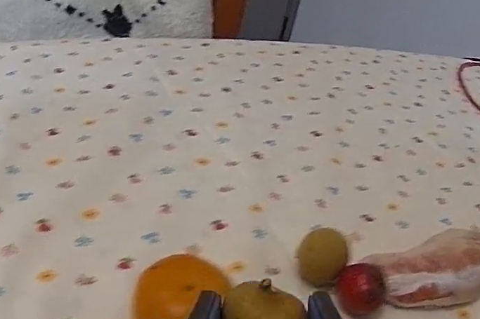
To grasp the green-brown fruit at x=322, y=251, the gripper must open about 1 in.
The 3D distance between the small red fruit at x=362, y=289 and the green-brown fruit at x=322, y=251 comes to 1 in.
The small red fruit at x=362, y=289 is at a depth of 9 in.
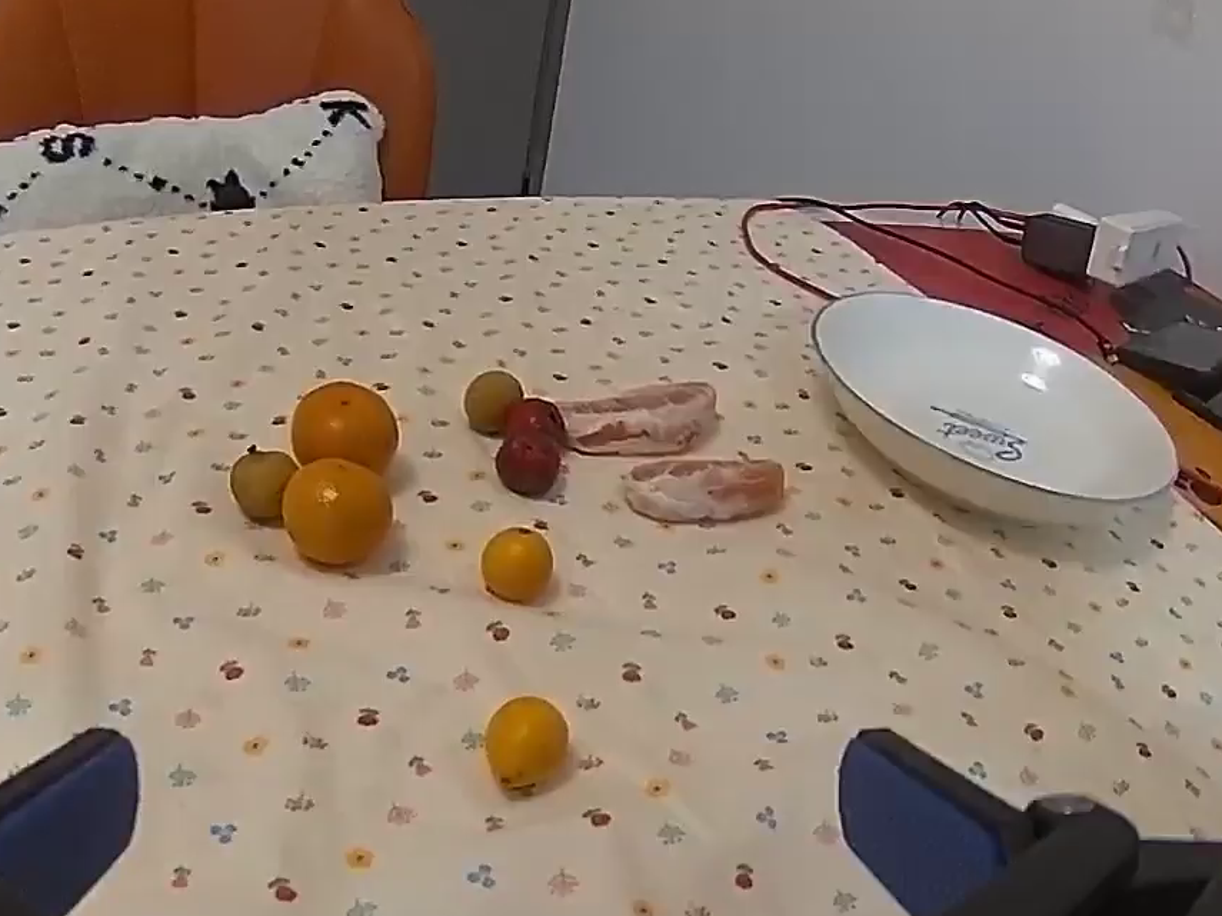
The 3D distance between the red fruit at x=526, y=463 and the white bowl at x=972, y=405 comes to 11 in.
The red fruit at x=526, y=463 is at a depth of 16 in.
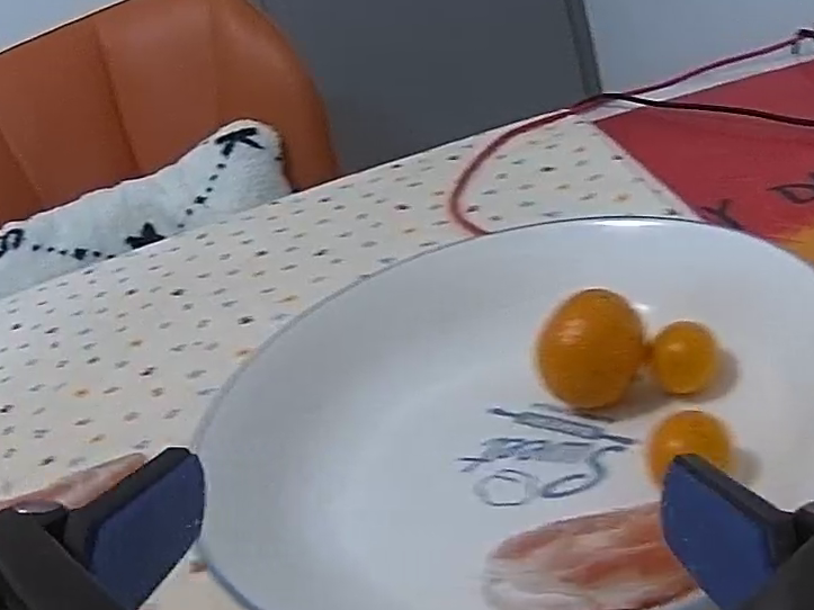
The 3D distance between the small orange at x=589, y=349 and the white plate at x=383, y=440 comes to 3 in.
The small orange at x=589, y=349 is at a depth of 10 in.
